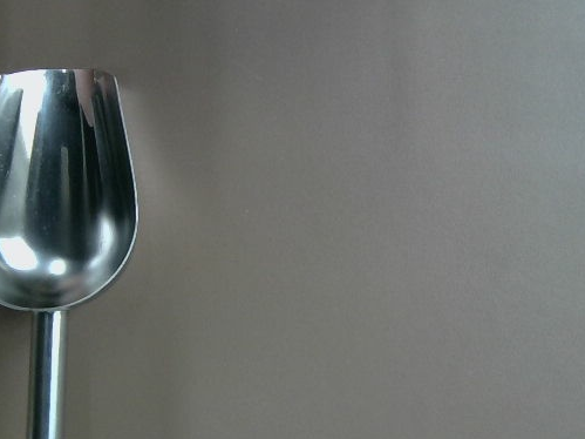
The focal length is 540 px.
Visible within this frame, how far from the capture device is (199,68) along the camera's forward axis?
1.106 feet

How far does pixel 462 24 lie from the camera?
0.35m

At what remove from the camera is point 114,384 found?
329 mm

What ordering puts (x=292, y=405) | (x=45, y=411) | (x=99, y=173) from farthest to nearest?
(x=292, y=405) → (x=99, y=173) → (x=45, y=411)

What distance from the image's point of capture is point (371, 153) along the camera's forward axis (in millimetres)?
343

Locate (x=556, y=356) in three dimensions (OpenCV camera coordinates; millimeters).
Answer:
(167, 87, 347)

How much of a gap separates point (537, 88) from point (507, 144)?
0.04 meters

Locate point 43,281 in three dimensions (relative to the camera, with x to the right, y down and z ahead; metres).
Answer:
(-0.142, 0.035, 0.306)

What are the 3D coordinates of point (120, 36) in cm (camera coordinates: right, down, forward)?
(-10.7, -11.3, 33.4)

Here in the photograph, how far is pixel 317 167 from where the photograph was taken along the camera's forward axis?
34.0 centimetres

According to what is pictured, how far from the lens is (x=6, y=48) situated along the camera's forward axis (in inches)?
12.98

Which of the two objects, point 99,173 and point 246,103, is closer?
point 99,173

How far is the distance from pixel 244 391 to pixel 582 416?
214 mm

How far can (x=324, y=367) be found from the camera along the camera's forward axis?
13.27 inches

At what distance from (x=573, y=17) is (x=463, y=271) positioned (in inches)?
7.03

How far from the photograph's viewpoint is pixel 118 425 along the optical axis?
1.077ft

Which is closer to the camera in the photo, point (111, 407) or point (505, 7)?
point (111, 407)

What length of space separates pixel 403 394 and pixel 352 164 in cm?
14.7

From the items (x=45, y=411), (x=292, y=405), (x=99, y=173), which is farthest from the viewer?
(x=292, y=405)

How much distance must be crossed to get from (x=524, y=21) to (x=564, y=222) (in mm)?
130

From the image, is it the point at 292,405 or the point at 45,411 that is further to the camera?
the point at 292,405

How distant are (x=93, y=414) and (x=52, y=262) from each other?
0.321 ft

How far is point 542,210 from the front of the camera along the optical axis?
34.9cm
